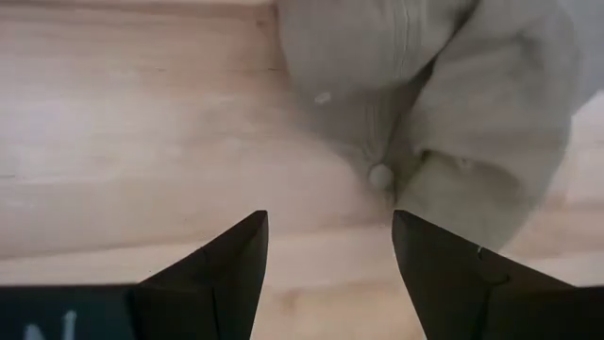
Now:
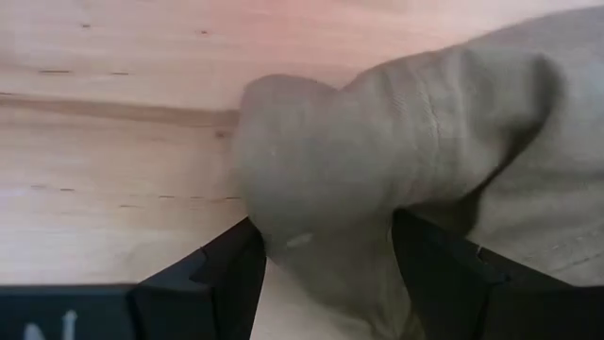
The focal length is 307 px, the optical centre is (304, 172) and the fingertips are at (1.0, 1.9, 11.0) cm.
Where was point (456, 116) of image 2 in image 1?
[419, 4]
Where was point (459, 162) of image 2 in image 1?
[421, 37]
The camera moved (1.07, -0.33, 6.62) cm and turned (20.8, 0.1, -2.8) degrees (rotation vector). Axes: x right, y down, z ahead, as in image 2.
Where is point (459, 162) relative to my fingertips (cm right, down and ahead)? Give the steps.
In image 1: (421, 37)
Lens distortion: small
Corrected for the turn = (421, 37) rotated by (-20.8, -0.1, 2.8) degrees = (414, 161)
Parallax in x = 414 − 459 = -45 px
Pixels from centre = 414 − 304 = 110 px
Depth = (focal length × move right − pixels from centre × move ahead) ÷ parallax = (307 × 1.07 − 110 × 6.62) ÷ (-45) = (328.49 − 728.2) ÷ (-45) = -399.71 ÷ (-45) = 8.9 cm
Right of the camera = (x − centre x) × depth ÷ focal length = (459 − 304) × 8.9 ÷ 307 = 4.5 cm
Down from the camera = (y − centre y) × depth ÷ focal length = (162 − 172) × 8.9 ÷ 307 = -0.3 cm
Offset = (right, down, depth) − fingertips = (4.5, -0.3, 8.9) − (1.0, 1.9, 11.0) = (3.5, -2.2, -2.1) cm
Is that point where the fingertips would close? no
